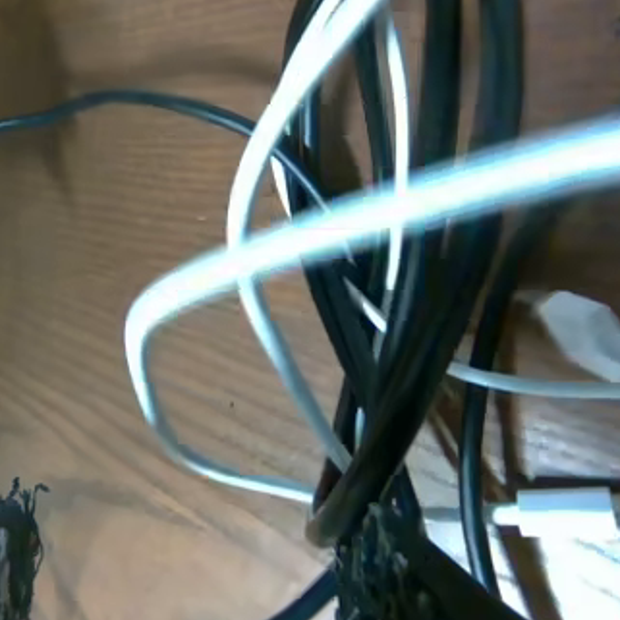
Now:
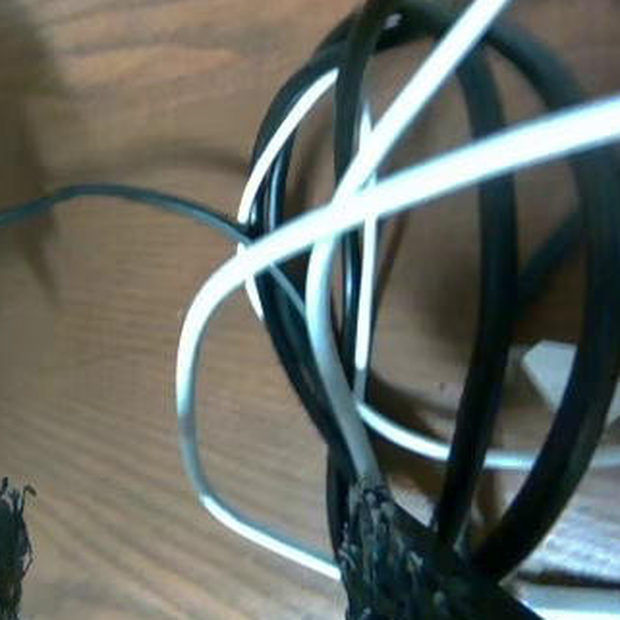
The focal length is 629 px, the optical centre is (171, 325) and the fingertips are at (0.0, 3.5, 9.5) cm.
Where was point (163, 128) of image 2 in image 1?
[190, 28]
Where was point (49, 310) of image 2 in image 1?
[65, 213]
